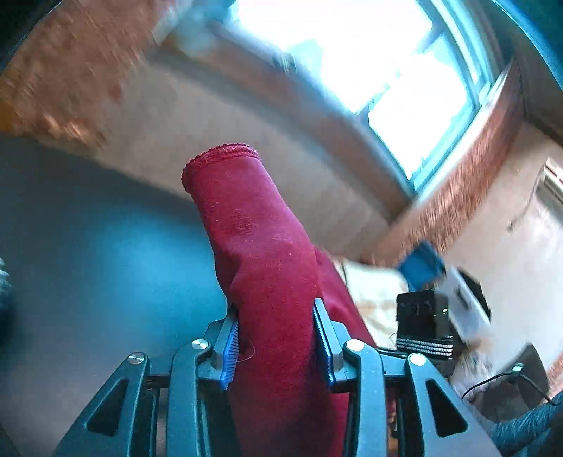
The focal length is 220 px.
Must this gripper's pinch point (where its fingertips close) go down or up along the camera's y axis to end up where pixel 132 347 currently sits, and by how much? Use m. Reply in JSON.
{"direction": "down", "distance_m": 0.078}

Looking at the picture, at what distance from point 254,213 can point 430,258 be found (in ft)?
4.082

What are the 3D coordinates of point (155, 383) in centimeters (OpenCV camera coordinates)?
(-4.7, 5.3, 6.2)

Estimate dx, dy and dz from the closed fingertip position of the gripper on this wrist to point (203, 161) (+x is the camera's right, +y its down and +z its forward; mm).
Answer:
(-49, -91, 1)

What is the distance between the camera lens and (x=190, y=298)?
291 millimetres

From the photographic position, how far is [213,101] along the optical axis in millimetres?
509

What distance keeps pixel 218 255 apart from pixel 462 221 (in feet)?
5.231

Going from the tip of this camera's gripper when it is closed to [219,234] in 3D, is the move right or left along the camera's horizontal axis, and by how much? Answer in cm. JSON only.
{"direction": "left", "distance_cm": 3.4}

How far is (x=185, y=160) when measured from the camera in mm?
610

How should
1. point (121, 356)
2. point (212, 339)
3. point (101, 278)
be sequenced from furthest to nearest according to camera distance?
1. point (101, 278)
2. point (121, 356)
3. point (212, 339)

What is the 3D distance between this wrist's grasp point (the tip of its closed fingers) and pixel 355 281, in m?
0.505

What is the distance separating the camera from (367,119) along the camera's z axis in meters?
0.740

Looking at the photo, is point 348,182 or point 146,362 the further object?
point 348,182

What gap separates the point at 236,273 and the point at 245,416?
78 millimetres

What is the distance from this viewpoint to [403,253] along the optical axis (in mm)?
1026

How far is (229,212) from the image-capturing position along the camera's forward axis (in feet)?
0.414

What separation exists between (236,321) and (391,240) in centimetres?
115.7

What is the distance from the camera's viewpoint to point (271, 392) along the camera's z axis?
8.7cm

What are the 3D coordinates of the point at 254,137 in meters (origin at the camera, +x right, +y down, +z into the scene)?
(-0.077, -0.345, 0.630)

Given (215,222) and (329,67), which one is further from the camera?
(329,67)

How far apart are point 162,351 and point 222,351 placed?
0.627 ft

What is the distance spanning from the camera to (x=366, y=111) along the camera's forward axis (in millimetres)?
741

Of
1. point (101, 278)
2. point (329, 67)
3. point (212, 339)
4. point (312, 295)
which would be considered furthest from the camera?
point (329, 67)

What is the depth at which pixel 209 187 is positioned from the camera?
12.9cm

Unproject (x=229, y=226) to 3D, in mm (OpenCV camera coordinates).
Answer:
(-28, -11, 124)

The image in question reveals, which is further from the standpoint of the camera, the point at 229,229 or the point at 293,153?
the point at 293,153

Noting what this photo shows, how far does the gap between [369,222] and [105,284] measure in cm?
111.8
